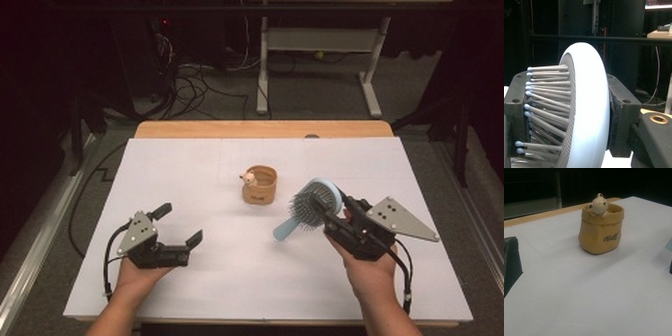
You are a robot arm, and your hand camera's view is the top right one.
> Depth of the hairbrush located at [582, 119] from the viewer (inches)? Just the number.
2.9
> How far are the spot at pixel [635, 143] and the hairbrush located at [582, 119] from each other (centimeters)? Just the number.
2.2
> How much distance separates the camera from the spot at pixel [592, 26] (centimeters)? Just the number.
207.1
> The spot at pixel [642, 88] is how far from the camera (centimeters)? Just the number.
187.1
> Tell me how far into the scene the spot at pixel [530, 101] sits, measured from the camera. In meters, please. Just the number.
0.087
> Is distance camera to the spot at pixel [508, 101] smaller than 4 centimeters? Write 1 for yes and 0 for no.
0
